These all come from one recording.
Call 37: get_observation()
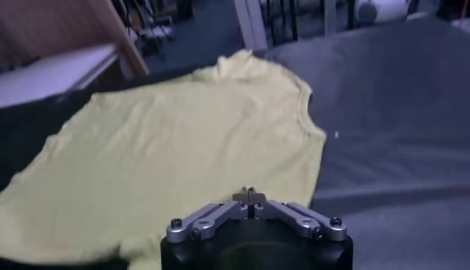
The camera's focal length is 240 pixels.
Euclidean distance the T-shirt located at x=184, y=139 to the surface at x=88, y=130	27.2 cm
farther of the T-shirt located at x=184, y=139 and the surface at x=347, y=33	the surface at x=347, y=33
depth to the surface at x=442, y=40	47.2 cm
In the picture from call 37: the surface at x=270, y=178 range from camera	32.5 cm
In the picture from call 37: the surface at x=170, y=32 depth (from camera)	424.8 cm
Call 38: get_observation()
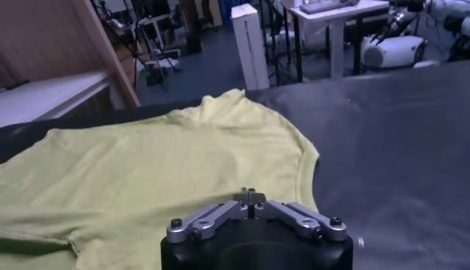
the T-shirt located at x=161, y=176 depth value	34.7 cm
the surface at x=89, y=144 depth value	48.1 cm
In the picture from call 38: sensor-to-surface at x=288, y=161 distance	31.8 cm
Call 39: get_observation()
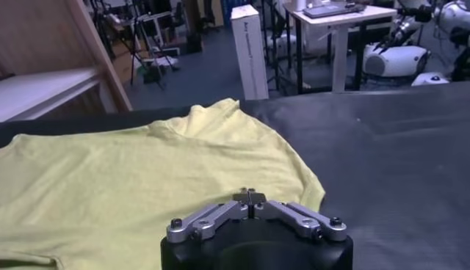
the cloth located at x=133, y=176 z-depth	33.1 cm
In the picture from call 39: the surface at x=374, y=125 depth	34.6 cm
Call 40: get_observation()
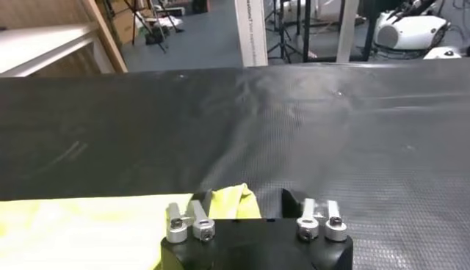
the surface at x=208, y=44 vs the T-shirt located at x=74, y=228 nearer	the T-shirt located at x=74, y=228
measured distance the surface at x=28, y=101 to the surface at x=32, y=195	30.5 cm
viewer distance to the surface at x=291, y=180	24.2 cm
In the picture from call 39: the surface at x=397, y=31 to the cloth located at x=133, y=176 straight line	194.2 cm
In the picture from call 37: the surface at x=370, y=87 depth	42.1 cm
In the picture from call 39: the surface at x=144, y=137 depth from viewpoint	42.0 cm
